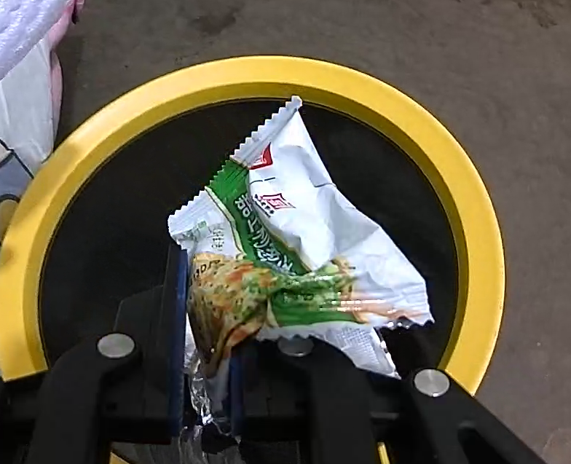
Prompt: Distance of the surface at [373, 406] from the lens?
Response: About 7.8 cm.

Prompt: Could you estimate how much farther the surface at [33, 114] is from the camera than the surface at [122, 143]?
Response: About 5.5 cm.

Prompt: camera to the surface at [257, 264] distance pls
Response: About 11.4 cm.

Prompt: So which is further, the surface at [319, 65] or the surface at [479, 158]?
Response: The surface at [479, 158].

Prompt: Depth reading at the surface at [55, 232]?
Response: About 24.9 cm.

